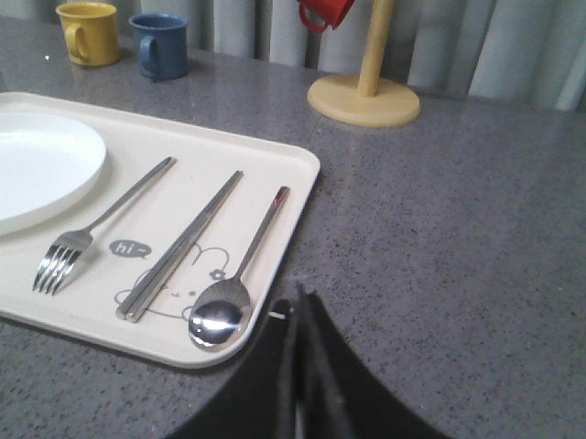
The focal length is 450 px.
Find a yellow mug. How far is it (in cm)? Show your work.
Pixel: (88, 22)
Edge pixels: (64, 35), (116, 31)
Span in pixels = sqrt((116 - 64)**2 + (35 - 31)**2) = 52 px
True span ~ 6.9 cm
Distance = focal length * true span / span in pixels = 450 * 6.9 / 52 = 59.7 cm
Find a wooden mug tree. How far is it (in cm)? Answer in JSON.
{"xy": [367, 100], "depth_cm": 58.3}
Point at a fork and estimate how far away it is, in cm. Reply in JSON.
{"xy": [66, 249], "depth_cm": 31.1}
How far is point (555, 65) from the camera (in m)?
0.629
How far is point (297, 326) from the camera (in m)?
0.096
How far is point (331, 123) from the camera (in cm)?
55.0
